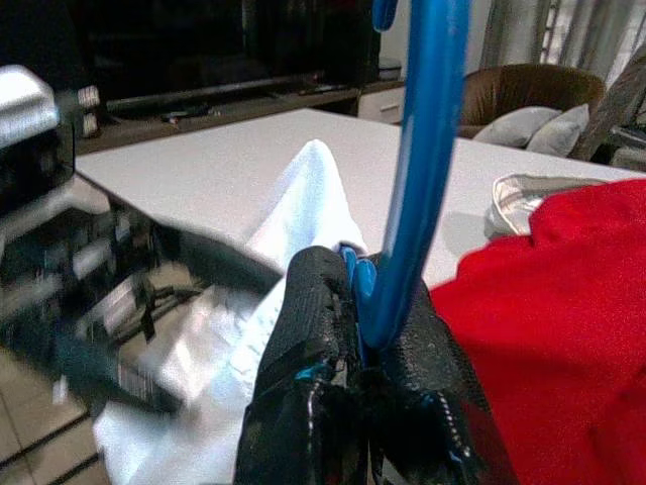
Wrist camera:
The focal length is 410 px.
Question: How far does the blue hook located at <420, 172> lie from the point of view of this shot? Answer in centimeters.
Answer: Depth: 5.6 centimeters.

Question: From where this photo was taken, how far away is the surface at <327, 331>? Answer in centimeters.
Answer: About 6.1 centimeters.

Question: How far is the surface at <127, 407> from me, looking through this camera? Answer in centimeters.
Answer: It's about 13.2 centimeters away.

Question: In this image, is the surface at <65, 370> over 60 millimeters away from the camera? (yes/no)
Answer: Yes.

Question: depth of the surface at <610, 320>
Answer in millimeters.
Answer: It's 237 millimeters away.

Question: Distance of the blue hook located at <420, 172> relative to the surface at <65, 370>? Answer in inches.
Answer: 5.5 inches

